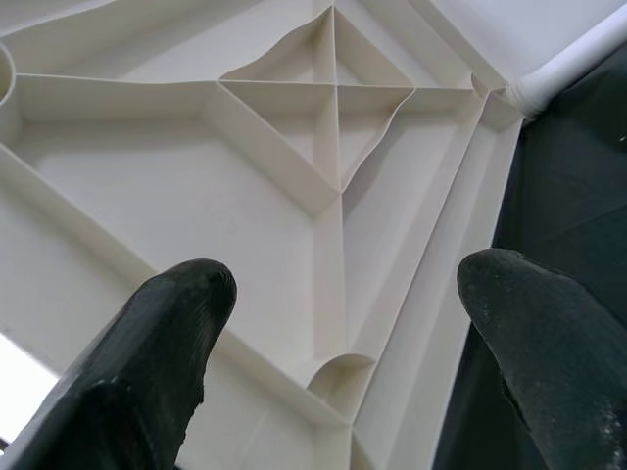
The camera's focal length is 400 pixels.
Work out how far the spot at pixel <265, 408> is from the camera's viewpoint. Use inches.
5.7 inches

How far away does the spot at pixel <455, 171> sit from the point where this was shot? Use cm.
34.0 centimetres

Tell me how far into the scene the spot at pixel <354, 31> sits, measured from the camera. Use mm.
310 millimetres

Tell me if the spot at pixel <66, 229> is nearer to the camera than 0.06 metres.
no

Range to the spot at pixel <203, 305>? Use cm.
8.2 centimetres

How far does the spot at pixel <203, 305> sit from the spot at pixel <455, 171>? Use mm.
302 millimetres

